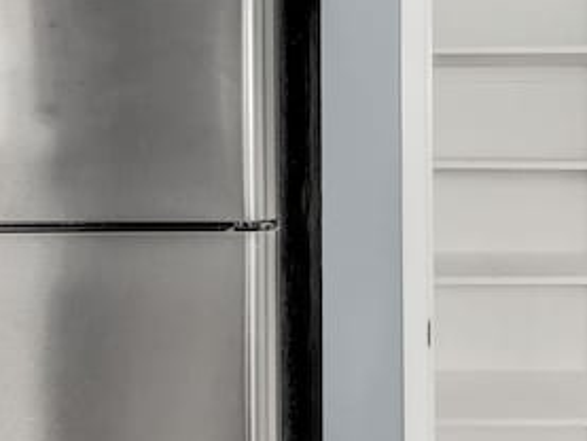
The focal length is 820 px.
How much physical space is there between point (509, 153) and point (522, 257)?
1.09 ft

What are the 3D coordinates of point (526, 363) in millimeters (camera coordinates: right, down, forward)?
(752, 457, 2623)

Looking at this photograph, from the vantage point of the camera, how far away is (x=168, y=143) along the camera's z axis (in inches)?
48.6

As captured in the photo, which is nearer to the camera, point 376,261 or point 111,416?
point 111,416

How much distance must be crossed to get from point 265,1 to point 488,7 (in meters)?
1.49

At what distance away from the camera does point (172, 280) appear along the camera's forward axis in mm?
1256

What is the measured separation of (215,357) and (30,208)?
355mm

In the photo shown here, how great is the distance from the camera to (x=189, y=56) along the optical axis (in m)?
1.23

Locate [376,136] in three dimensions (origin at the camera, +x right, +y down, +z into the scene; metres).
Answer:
(0.17, -0.17, 1.64)

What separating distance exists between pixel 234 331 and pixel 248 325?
0.02m

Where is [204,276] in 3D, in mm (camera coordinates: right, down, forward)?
(-131, 82, 1252)

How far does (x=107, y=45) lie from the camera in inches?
48.7

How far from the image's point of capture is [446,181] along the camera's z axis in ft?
8.52

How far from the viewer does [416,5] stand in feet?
5.29

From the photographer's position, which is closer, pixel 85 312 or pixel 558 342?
pixel 85 312

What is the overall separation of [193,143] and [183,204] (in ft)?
0.31

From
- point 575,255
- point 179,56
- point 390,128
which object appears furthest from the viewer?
point 575,255

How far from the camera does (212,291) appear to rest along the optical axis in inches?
49.3

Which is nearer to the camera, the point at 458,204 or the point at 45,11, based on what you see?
the point at 45,11

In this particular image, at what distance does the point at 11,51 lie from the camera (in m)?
1.25

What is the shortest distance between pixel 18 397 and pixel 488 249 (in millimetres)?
1687

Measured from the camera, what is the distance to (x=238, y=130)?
122 cm

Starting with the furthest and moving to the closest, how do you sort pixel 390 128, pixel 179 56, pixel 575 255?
pixel 575 255 → pixel 390 128 → pixel 179 56
